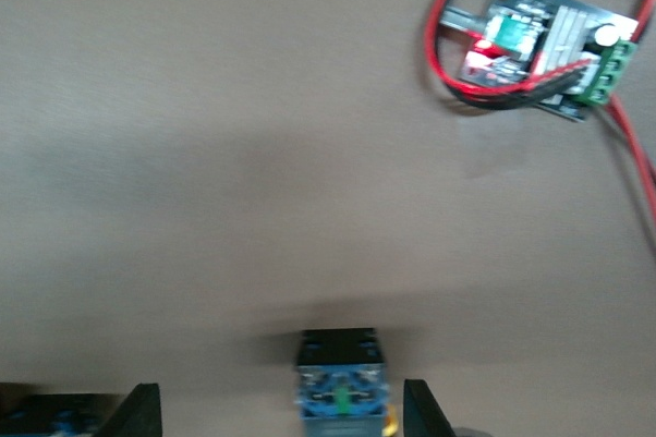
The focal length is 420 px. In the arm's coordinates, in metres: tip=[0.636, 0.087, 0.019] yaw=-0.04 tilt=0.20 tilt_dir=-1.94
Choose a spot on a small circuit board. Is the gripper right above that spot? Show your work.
Small circuit board: pixel (541, 31)
Spot straight below the gripper: (291, 354)
Gap right in the image ≈ 0.091 m
Gap up in the image ≈ 0.131 m
Image right, in the arm's axes = (cos(yaw), sin(yaw)) = (cos(-0.04), sin(-0.04)) = (0.999, -0.040)
Image up, in the arm's axes = (-sin(yaw), cos(yaw)) = (0.040, 0.999)
Move = gap right × image right + gap up × image up = 0.091 × (0.999, -0.040) + 0.131 × (0.040, 0.999) = (0.096, 0.127) m
Goal = tip + move = (0.636, 0.087) + (0.096, 0.127) = (0.732, 0.214) m
Distance to move = √(0.096² + 0.127²) = 0.159 m
Lined up (within 0.02 m)? 0.159 ≥ 0.02, so no
